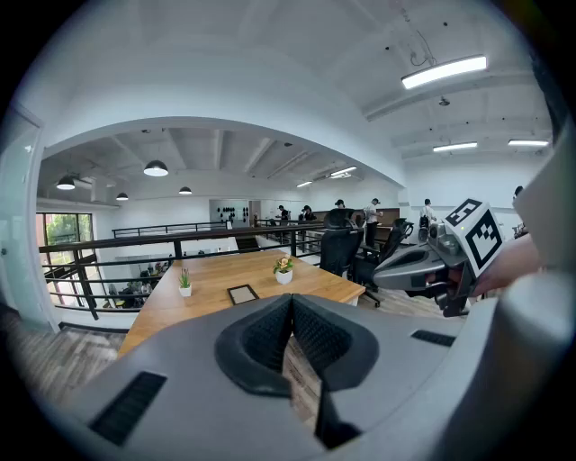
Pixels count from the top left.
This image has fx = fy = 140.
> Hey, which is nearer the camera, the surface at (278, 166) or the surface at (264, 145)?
The surface at (264, 145).
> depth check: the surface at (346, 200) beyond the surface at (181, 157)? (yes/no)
Yes.
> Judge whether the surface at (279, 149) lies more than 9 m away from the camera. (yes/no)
No.
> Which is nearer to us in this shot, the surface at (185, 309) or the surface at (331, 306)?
The surface at (331, 306).
